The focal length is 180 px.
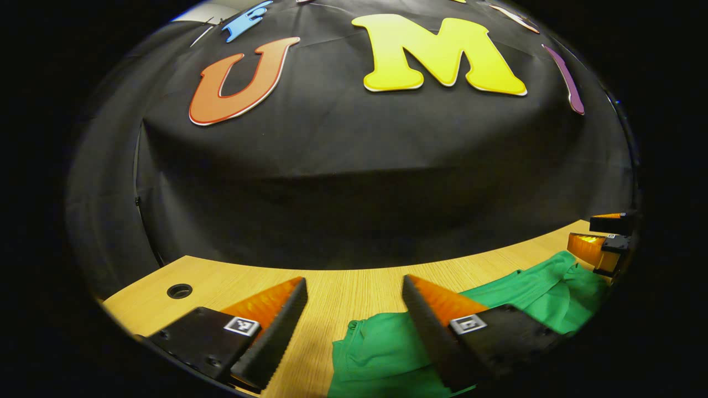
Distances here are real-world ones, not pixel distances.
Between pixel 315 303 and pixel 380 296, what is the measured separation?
8.4cm

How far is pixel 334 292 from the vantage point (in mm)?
211

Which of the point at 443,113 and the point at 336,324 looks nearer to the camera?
the point at 336,324

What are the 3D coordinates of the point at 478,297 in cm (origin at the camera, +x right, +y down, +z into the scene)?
(15.4, 13.3, 14.6)

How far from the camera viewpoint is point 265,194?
0.307m

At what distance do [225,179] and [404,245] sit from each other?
0.393 meters

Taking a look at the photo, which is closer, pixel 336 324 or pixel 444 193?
pixel 336 324

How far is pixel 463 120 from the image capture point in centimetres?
23.6

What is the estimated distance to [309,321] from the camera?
6.02 inches

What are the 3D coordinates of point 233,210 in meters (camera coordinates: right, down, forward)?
(-0.260, 0.020, 0.321)

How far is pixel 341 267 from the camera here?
32.7cm

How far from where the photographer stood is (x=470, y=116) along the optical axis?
0.747ft

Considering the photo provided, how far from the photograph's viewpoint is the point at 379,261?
322 mm

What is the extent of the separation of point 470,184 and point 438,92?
201mm

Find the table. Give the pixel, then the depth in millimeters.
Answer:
[337, 287], 221 millimeters

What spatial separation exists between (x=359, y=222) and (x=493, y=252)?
0.283 m

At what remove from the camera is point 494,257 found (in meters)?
0.233

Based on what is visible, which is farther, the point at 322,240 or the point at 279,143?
the point at 322,240
